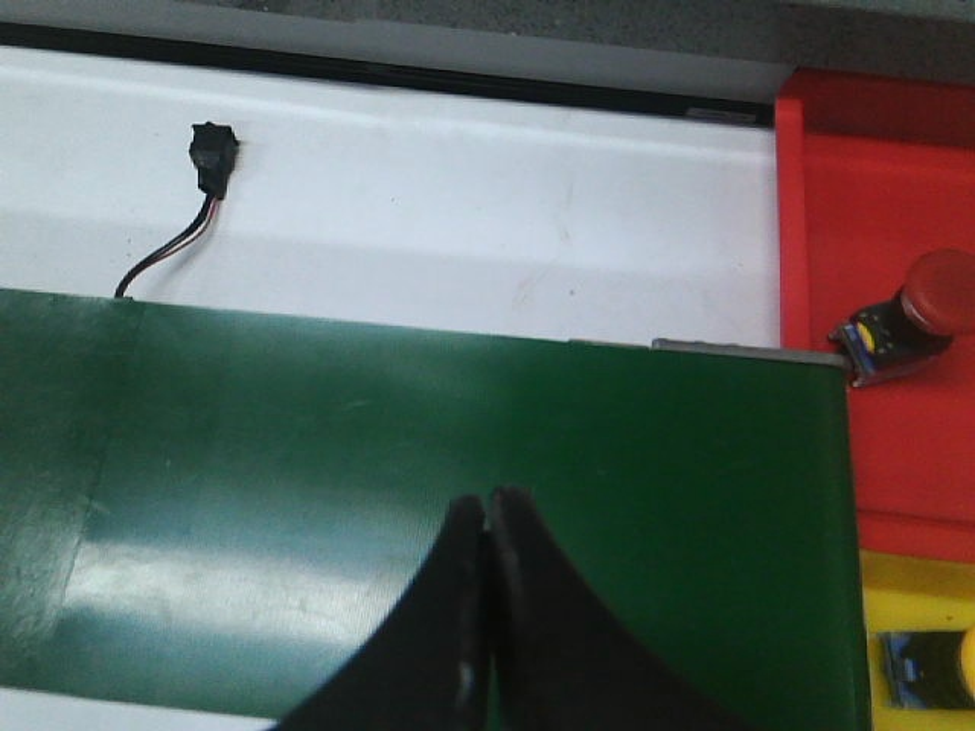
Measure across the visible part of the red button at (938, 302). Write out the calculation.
True size ≈ 3.4 cm
Opposite edges: (938, 250), (938, 334)
Size in pixels = 334 − 250 = 84 px
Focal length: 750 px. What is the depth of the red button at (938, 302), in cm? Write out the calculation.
Distance = focal length × true size ÷ size in pixels = 750 × 3.4 ÷ 84 = 30.4 cm
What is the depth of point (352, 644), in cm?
25.6
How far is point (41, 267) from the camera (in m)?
0.38
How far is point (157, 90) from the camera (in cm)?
42.5
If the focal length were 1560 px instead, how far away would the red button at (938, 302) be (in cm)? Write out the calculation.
Distance = focal length × true size ÷ size in pixels = 1560 × 3.4 ÷ 84 = 63.1 cm
